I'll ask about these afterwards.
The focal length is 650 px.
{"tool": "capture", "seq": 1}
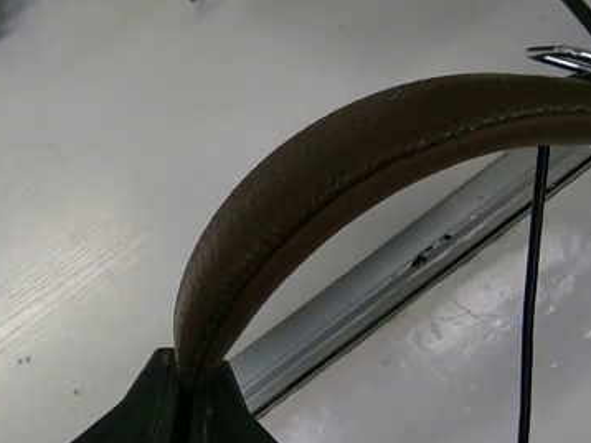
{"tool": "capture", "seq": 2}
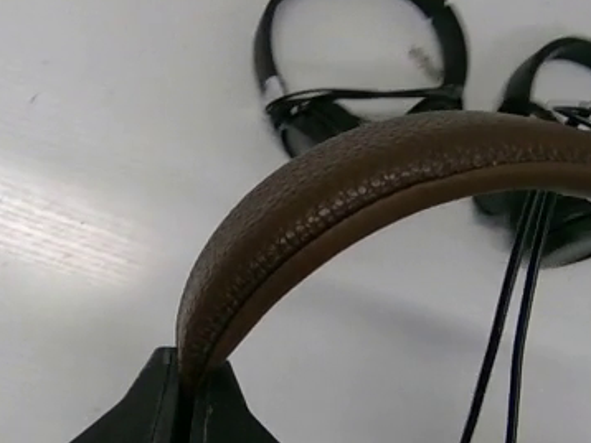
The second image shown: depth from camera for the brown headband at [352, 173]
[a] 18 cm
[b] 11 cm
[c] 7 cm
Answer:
b
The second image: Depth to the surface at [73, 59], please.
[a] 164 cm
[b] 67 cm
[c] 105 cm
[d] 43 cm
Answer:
d
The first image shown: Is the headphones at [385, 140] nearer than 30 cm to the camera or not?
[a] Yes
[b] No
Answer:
a
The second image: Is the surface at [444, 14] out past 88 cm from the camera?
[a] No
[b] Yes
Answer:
a
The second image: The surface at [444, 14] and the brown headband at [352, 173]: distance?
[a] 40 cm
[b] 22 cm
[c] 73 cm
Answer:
a
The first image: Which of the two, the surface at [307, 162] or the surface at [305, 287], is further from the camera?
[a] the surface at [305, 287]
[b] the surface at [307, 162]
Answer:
a
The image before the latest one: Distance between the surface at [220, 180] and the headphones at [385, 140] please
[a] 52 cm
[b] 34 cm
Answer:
b
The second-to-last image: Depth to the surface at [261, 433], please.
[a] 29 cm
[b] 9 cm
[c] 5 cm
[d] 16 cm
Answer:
b
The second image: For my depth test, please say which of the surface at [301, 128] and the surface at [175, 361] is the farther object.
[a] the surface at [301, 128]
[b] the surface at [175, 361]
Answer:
a
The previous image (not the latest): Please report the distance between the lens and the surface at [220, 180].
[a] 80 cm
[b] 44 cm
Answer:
b
